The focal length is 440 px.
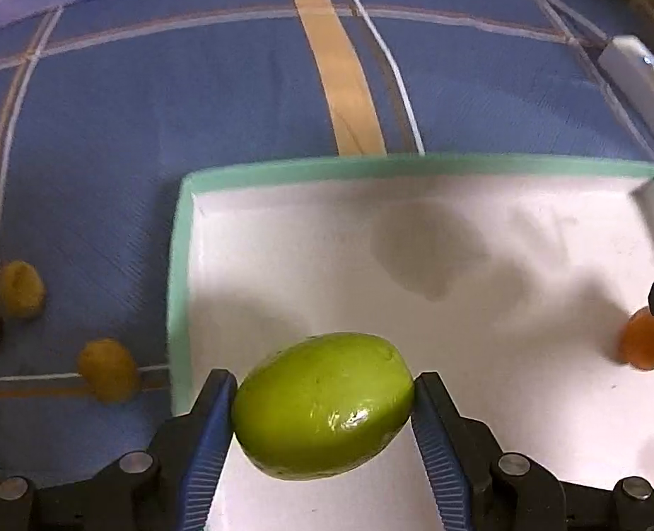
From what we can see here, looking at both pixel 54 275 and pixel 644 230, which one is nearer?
pixel 54 275

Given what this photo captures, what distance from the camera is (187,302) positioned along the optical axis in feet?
0.54

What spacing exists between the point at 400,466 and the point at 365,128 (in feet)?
0.55

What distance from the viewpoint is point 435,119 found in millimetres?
233

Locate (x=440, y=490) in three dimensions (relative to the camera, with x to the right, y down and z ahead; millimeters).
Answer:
(24, 48, 82)

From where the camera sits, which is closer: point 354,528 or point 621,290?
point 354,528

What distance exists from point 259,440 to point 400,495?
3.81 inches

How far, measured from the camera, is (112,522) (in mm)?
56

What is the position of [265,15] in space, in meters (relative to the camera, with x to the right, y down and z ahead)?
(-0.041, -0.171, 0.259)

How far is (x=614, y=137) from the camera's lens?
10.17 inches

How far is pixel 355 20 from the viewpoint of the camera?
26.4cm

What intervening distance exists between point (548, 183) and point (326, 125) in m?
0.13

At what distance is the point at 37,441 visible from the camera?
0.15 meters

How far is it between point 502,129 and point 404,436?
184mm

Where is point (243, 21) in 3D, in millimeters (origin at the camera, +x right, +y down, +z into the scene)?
(-55, -164, 255)

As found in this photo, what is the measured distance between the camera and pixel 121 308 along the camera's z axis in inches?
7.00

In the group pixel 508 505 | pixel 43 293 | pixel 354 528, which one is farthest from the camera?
pixel 43 293

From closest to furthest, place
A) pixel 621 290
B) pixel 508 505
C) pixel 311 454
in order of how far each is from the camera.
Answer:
pixel 508 505 < pixel 311 454 < pixel 621 290

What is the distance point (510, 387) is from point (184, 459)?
0.508 ft

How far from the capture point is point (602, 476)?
0.17 meters

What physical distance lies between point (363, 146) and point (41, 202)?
17.5cm

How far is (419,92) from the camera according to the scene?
9.45 inches

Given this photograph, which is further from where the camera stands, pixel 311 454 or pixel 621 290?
pixel 621 290
